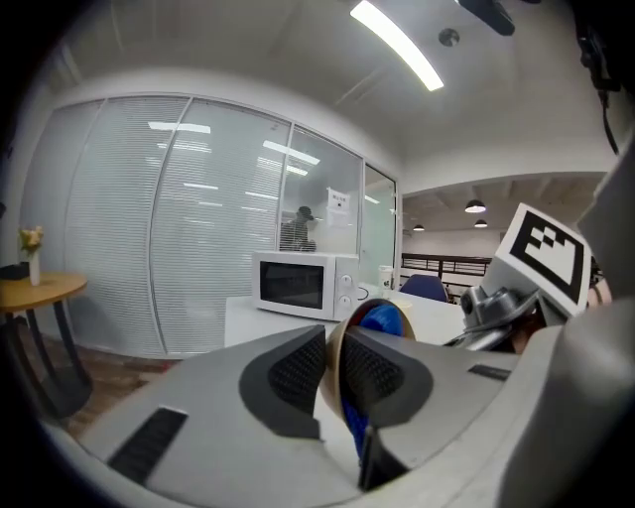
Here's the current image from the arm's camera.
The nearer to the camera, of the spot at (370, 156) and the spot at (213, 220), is the spot at (213, 220).
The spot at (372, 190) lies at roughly 7.0 feet from the camera.
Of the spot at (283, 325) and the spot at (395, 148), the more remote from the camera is the spot at (395, 148).
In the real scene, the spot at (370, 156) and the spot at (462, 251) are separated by 9.2 feet, point to point.
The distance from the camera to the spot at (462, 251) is 8.5 feet.
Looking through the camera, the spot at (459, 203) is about 8.0 feet away.
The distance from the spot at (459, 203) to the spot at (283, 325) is 12.3 feet.
